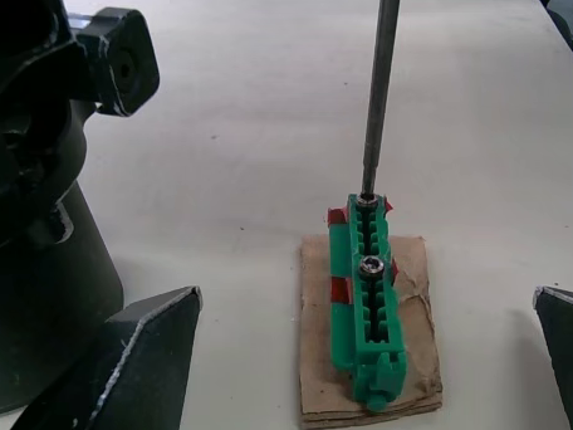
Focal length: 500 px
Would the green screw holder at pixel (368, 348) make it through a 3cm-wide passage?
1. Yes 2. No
1.
